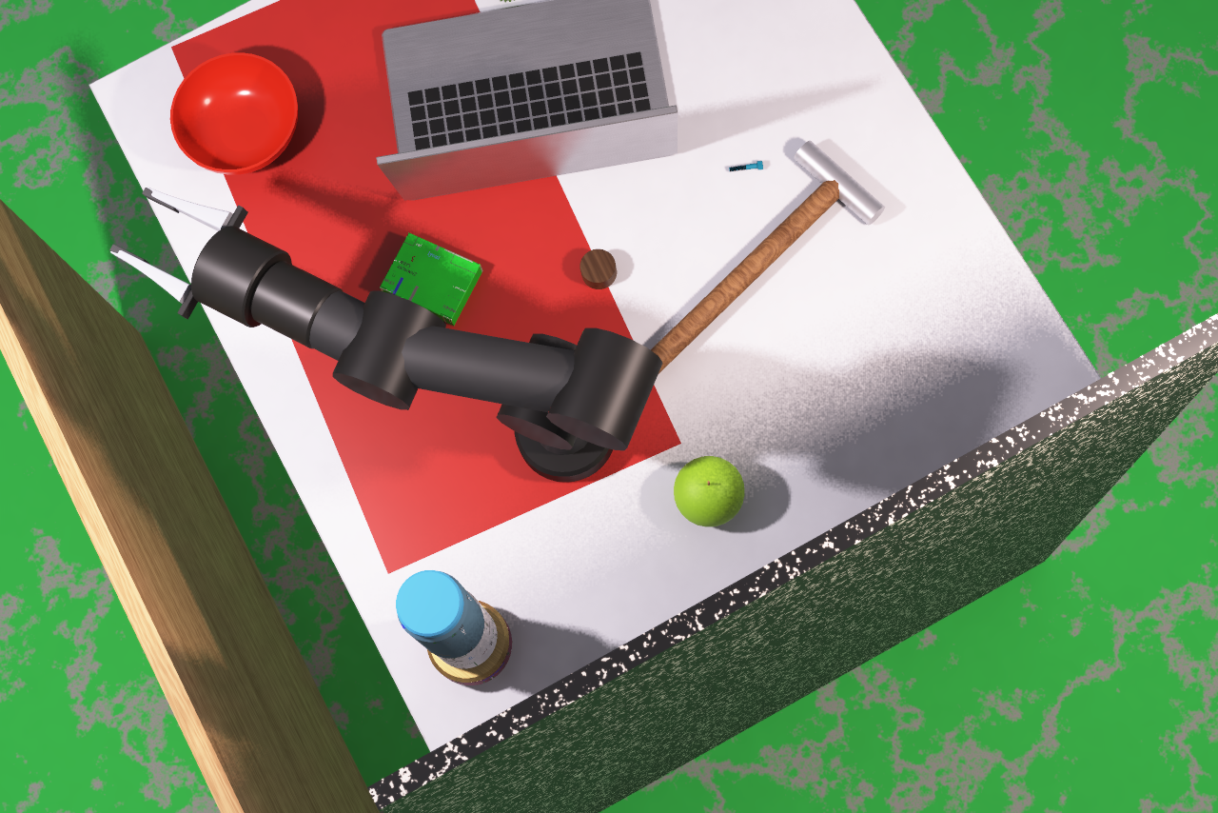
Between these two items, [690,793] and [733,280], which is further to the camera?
[690,793]

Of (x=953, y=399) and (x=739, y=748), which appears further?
(x=739, y=748)

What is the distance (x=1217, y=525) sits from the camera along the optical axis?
8.594 ft

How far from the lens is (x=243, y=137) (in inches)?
82.13

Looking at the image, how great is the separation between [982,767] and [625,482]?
878 mm

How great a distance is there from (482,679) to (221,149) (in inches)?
26.36

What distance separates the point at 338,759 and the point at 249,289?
0.929 metres

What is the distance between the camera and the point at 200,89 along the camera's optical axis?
208.0cm

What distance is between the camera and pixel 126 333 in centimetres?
266.1

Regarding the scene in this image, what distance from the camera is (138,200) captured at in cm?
285.3

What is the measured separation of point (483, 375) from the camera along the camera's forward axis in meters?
1.714

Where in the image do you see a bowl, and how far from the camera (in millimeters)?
[234,113], 2094 millimeters

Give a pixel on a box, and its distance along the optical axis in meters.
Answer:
(432,278), 2.009 meters

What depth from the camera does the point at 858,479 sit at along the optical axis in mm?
1946

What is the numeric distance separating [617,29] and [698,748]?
963 mm

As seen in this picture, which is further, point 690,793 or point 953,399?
point 690,793

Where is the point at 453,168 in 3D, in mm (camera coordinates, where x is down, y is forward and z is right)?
(-247, 1937, -162)

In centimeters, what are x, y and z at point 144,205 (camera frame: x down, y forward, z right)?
(-30.8, 285.0, -71.1)

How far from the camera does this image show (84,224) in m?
2.849
